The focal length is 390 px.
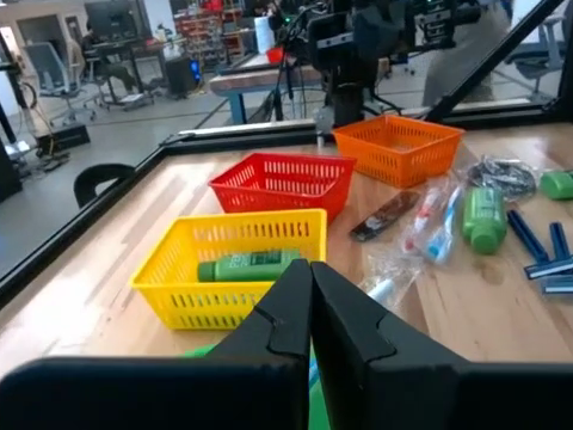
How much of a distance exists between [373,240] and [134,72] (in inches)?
191.93

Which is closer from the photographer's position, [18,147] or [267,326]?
[267,326]

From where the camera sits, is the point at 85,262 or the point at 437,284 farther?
the point at 85,262

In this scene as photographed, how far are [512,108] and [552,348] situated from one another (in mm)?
573

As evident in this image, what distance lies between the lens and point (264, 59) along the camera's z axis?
2076 mm

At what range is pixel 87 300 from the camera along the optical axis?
381mm

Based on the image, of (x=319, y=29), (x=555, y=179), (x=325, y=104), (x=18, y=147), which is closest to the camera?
(x=555, y=179)

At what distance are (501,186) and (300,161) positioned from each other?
0.246 m

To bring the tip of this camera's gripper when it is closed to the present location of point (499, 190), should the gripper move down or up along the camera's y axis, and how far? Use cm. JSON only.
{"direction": "up", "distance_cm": 4.9}

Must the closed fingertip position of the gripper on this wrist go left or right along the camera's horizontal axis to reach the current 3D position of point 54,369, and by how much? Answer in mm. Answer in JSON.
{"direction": "left", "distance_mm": 27}

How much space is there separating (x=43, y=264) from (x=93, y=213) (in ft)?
0.388

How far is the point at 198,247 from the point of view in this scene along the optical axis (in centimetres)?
39.4

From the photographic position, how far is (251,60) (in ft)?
6.928

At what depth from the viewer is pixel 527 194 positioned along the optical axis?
1.512 ft

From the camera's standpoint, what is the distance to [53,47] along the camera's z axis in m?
4.209

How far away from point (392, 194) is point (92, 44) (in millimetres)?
4911

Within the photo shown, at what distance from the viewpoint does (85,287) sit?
1.316 feet

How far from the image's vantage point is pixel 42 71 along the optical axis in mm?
4253

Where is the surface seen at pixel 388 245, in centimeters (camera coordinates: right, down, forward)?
(10.5, 3.2, 40.5)

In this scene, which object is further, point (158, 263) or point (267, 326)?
point (158, 263)

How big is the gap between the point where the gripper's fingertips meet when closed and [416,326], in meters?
0.225

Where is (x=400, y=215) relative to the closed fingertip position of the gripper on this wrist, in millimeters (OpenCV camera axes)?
(125, -19, 342)

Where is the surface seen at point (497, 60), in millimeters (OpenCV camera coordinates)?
(342, -252, 638)

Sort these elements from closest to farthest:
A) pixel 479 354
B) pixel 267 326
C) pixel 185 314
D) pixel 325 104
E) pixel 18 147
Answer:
pixel 267 326, pixel 479 354, pixel 185 314, pixel 325 104, pixel 18 147

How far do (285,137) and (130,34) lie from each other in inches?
178.01

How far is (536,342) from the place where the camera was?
0.276 metres

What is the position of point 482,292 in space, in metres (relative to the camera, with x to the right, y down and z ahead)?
(0.164, 0.065, 0.328)
